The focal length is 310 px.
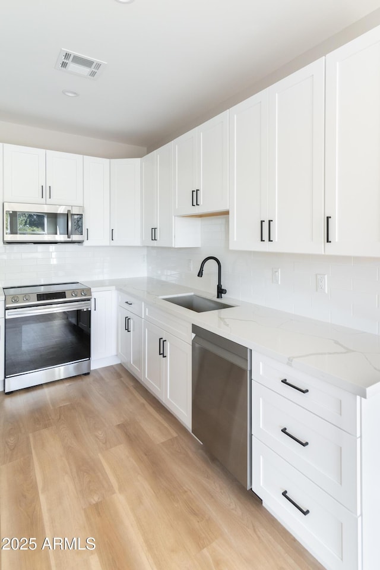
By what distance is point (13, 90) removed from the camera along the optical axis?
8.48 ft

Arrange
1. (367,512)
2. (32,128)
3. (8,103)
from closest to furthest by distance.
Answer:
1. (367,512)
2. (8,103)
3. (32,128)

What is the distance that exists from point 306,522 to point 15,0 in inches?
114

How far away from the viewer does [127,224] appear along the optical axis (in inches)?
143

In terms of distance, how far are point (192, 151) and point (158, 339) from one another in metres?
1.58

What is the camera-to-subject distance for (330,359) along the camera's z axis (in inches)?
52.7

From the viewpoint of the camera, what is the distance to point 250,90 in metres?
2.51

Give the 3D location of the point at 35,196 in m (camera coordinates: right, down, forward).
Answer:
(-1.56, -0.89, 3.16)

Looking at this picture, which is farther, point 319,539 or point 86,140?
point 86,140

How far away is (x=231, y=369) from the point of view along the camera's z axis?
1740 millimetres

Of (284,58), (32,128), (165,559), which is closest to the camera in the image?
(165,559)

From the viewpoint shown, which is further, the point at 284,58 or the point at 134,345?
the point at 134,345

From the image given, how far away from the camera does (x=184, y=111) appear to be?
298 centimetres

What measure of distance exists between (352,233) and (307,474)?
3.56 feet

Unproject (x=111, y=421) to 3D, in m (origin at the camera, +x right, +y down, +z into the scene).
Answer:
(-0.63, 1.09, 2.51)

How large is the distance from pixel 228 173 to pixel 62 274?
2346 millimetres

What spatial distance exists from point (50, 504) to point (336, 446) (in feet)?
5.04

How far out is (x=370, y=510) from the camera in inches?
46.3

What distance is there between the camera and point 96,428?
7.91ft

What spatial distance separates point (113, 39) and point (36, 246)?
2222 millimetres

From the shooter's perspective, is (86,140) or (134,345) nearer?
(134,345)

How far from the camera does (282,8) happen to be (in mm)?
1662

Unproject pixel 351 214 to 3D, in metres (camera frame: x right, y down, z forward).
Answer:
(0.75, -0.32, 1.45)
